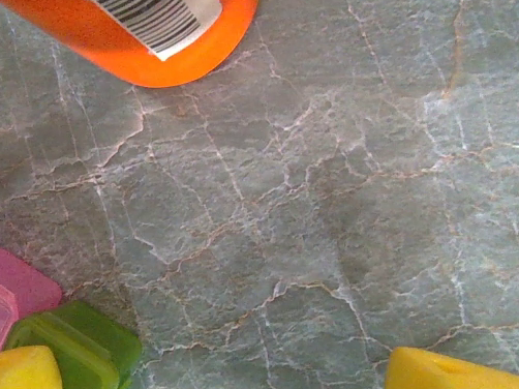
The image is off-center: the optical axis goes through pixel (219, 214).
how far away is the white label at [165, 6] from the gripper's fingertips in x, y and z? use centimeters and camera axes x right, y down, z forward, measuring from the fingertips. (-0.9, -7.1, -2.5)
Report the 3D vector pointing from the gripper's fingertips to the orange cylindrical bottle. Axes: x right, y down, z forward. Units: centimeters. (-1.1, -6.9, -2.0)
